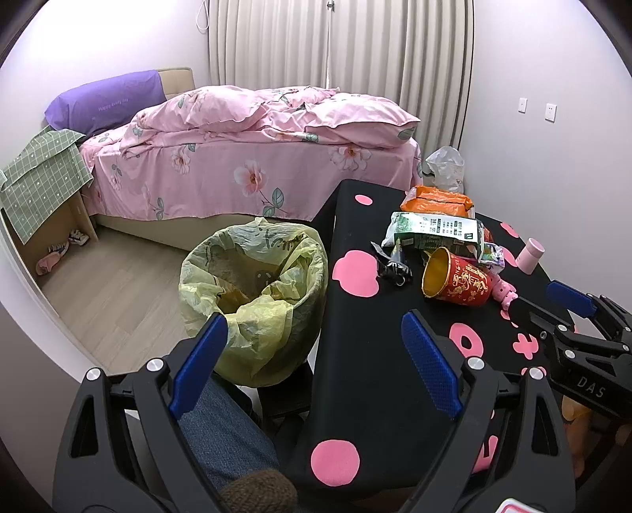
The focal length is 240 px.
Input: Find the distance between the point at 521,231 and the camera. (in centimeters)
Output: 93.5 centimeters.
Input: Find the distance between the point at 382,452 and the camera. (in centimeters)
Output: 14.6 centimeters.
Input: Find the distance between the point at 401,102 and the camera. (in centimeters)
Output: 186.9 centimeters.
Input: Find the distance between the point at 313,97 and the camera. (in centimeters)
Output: 97.5 centimeters.
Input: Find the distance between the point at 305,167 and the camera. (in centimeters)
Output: 67.0 centimeters.
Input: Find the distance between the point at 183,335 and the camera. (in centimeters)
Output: 77.3 centimeters.
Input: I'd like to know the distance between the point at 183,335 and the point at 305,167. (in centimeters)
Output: 72.8 centimeters.
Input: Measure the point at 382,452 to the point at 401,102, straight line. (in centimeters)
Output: 246.6 centimeters.
